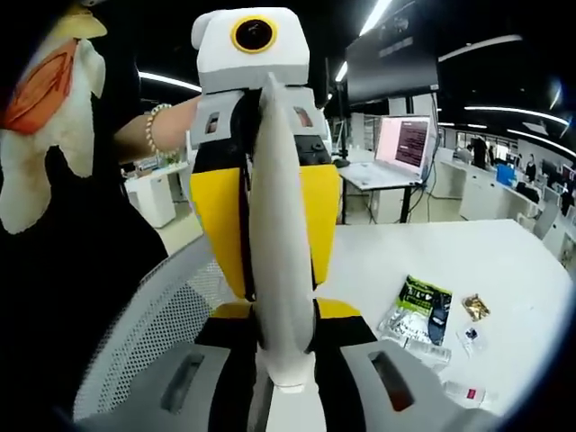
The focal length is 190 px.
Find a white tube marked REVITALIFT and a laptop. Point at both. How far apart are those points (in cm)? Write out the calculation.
White tube marked REVITALIFT: pixel (279, 238), depth ~ 6.3 cm
Laptop: pixel (405, 152), depth ~ 60.3 cm
Gap across the image ~ 53.4 cm
Depth gap = 60.3 - 6.3 = 54.0 cm
Straight-line distance = sqrt(gap across the image**2 + depth gap**2) = sqrt(53.4**2 + 54.0**2) = 75.9 cm
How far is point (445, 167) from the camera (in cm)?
248.4
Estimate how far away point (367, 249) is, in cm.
44.9
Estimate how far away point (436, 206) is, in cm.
245.1
